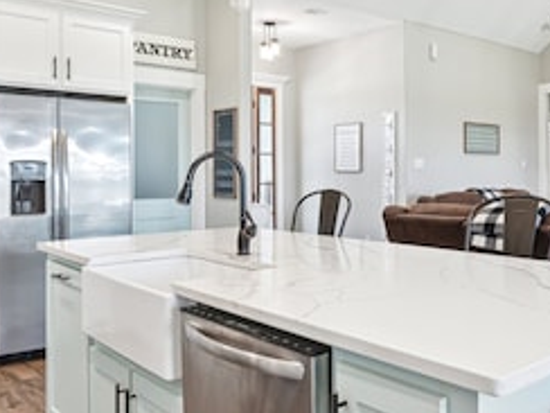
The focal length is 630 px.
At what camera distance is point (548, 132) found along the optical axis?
967 centimetres

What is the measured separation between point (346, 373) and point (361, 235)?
6.86 meters

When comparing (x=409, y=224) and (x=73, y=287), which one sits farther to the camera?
(x=409, y=224)

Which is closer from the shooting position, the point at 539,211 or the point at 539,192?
the point at 539,211

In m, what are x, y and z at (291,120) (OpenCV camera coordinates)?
(0.30, -1.29, 9.31)

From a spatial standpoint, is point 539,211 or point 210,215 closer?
point 539,211

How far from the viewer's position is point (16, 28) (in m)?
4.32

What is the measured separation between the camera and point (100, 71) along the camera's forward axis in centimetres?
464

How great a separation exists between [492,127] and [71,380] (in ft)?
24.3

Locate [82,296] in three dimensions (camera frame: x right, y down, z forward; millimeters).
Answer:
(-709, 334, 2502)

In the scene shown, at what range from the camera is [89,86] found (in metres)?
4.60

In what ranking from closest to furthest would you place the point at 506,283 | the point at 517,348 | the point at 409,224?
the point at 517,348 < the point at 506,283 < the point at 409,224

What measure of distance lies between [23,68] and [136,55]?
3.34 feet

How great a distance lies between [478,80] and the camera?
8.57 metres

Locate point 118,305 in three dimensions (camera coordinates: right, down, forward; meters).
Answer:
(-0.49, 0.32, 2.14)

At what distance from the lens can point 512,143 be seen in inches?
356

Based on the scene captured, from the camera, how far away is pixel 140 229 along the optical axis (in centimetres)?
516

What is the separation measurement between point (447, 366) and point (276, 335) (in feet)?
1.79

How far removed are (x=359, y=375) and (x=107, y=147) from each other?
3.65 metres

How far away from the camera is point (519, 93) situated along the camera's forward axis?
9.17 meters

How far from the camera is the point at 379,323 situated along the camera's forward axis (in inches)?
51.8

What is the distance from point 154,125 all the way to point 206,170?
0.60m

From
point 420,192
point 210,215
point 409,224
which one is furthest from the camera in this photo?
point 420,192
